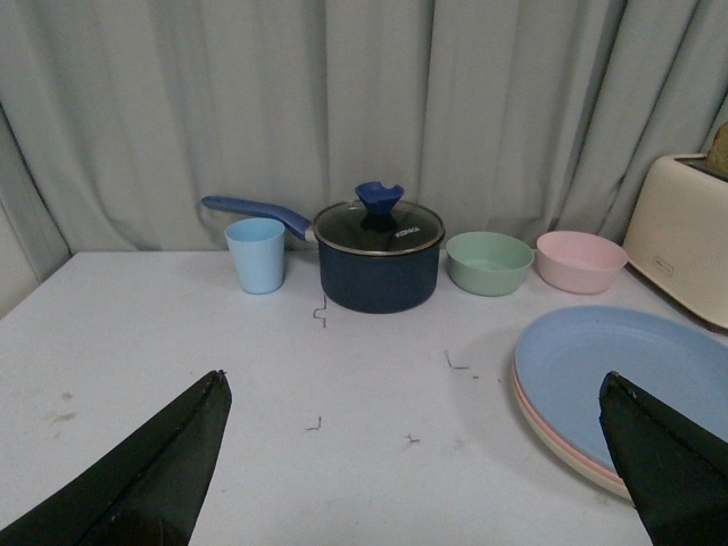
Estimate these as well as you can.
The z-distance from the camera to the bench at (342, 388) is 46.3 cm.
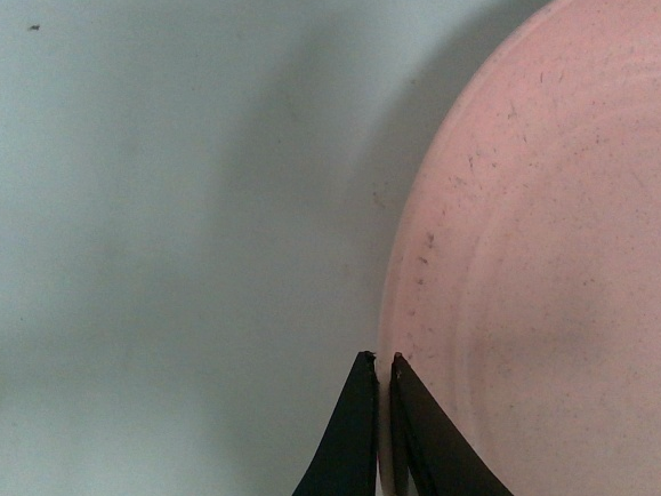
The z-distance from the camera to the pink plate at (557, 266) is 12.8 cm.
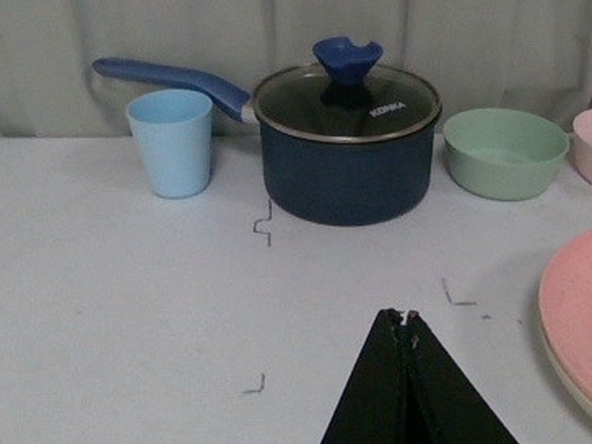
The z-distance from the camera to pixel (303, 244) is 55.5 cm.
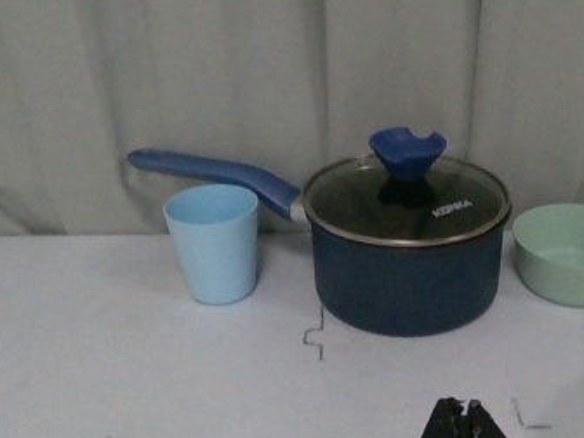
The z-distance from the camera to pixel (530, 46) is 56.9 cm.
